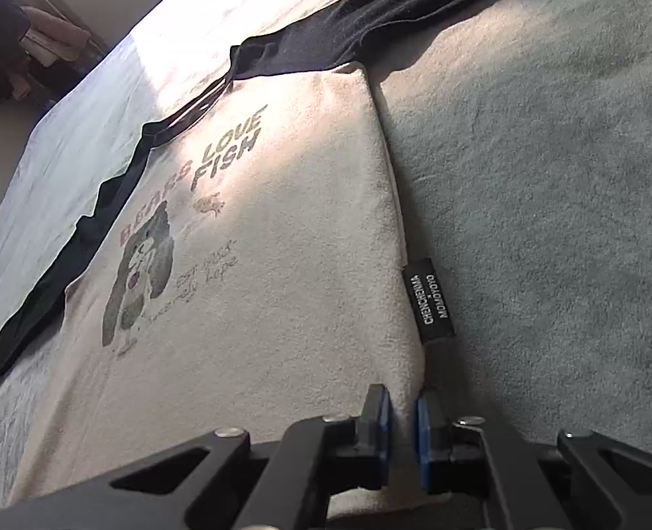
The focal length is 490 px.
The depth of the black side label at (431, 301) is 188mm.
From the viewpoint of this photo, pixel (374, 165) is 256mm away.
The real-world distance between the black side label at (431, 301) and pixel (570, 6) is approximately 201mm.
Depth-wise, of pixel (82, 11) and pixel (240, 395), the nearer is pixel (240, 395).
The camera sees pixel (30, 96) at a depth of 2355mm.
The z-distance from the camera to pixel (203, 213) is 370mm.
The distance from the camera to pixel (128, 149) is 630mm.
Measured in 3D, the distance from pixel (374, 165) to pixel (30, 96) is 2887mm.
